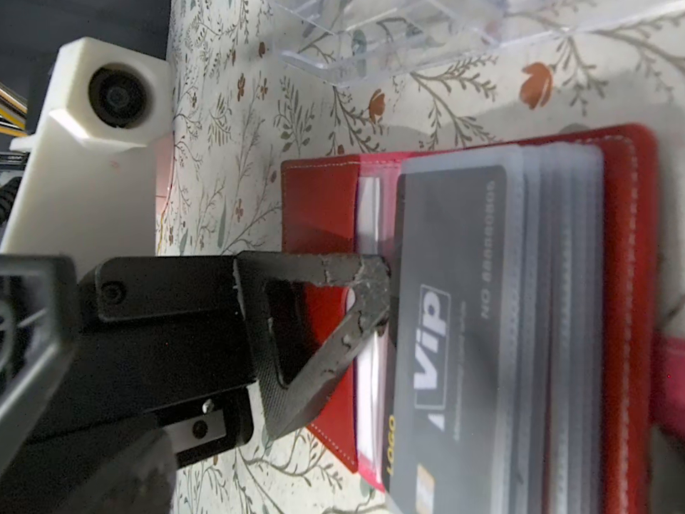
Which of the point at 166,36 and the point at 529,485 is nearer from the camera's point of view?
the point at 529,485

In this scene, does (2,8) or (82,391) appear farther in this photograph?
(2,8)

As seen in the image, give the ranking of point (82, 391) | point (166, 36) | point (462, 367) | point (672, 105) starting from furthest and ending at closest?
point (166, 36) → point (82, 391) → point (462, 367) → point (672, 105)

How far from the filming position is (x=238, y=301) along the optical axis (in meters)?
0.19

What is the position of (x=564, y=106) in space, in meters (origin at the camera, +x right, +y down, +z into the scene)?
(0.055, -0.035, 0.108)

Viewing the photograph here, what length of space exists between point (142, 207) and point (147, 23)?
1.672 feet

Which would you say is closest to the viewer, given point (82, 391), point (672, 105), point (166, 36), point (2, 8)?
point (672, 105)

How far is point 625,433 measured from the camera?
8.9 cm

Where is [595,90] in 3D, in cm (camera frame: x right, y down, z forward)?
(5.9, -3.6, 10.0)

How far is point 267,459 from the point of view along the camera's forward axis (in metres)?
0.27

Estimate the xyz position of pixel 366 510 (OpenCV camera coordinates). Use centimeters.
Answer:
(1.1, 8.4, 18.7)

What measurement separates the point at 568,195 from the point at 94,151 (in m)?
0.15

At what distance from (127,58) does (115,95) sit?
13mm

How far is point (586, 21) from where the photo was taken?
0.10 m

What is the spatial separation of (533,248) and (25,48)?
62.8 cm

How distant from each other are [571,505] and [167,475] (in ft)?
0.25

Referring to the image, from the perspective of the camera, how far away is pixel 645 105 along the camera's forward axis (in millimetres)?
91

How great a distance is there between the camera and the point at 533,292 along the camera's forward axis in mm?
90

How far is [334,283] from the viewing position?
0.506ft

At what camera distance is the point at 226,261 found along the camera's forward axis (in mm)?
189

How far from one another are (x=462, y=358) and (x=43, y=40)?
0.62 meters

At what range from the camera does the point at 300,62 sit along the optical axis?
0.801ft
